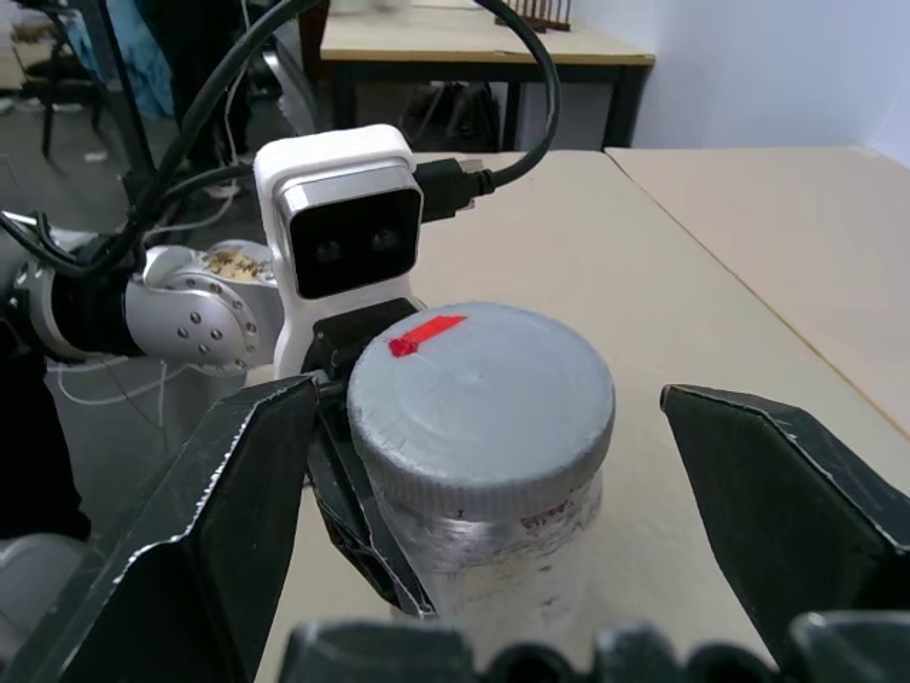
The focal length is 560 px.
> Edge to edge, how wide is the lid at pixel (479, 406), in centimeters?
Maybe 5 centimeters.
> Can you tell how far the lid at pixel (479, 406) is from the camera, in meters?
Approximately 0.10 meters.
